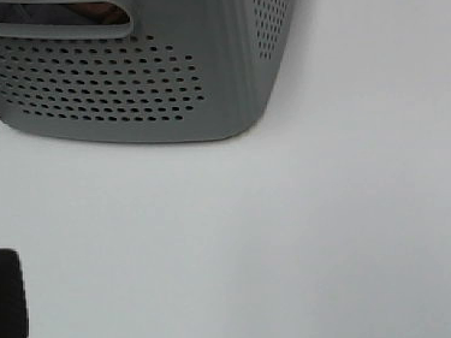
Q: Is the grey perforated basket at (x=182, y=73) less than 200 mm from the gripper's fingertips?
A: No
